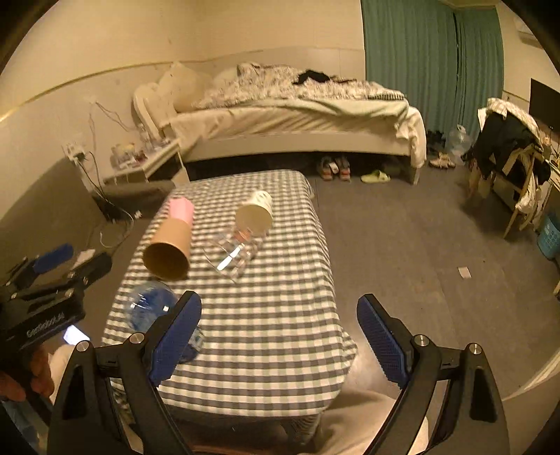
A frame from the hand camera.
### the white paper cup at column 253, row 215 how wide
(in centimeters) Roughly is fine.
Approx. 6cm

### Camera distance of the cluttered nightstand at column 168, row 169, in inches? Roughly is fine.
Approx. 52in

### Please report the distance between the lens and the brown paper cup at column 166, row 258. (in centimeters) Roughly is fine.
Approx. 37cm

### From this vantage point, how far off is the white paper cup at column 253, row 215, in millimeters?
Approx. 392mm

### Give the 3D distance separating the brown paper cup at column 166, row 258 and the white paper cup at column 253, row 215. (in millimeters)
Approx. 187mm

